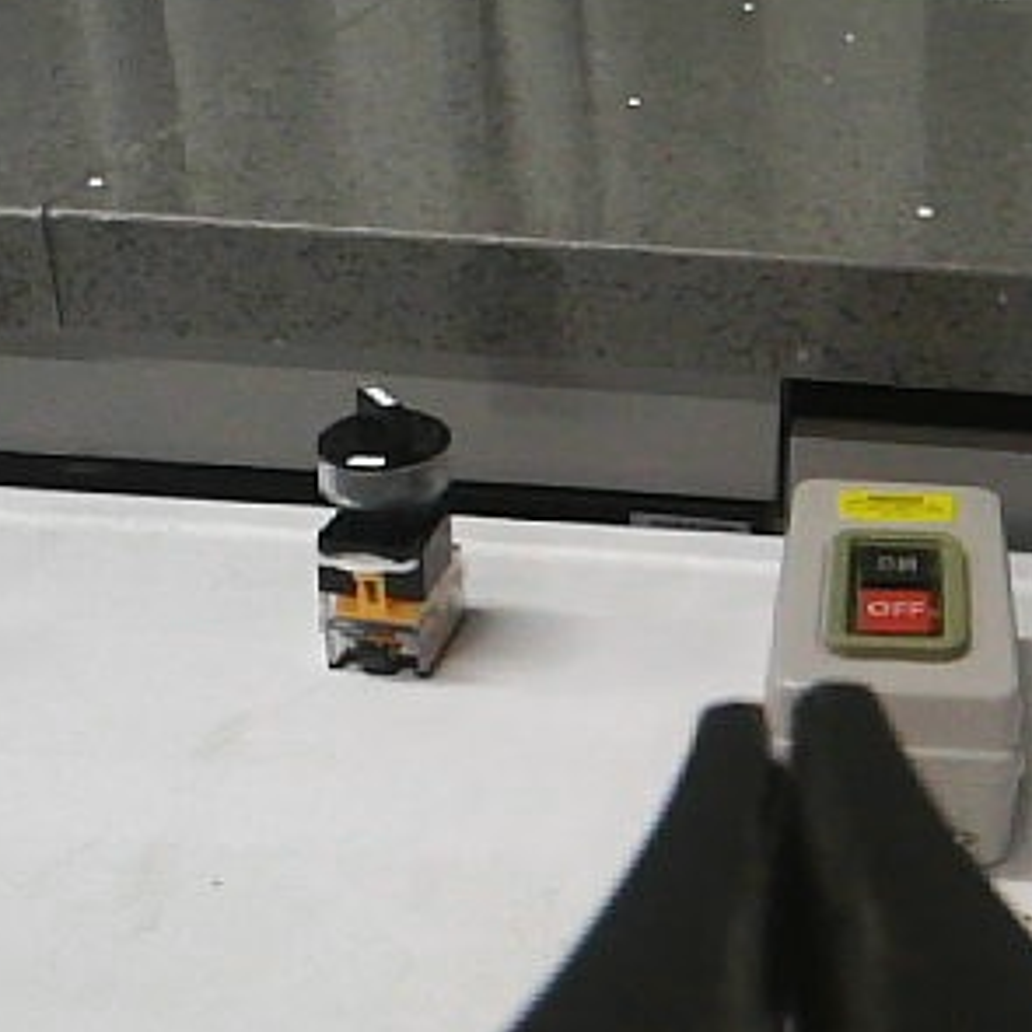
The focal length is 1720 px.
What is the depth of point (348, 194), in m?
0.544
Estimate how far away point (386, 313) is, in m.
0.516
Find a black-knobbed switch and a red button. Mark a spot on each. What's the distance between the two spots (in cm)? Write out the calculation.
Black-knobbed switch: at (386, 536), depth: about 44.5 cm
Red button: at (900, 613), depth: about 40.2 cm
Offset across the image: about 13.0 cm
Depth offset = 44.5 - 40.2 = 4.3 cm
Straight-line distance = sqrt(offset across the image^2 + depth offset^2) = sqrt(13.0^2 + 4.3^2) = 13.7 cm
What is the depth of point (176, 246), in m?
0.513
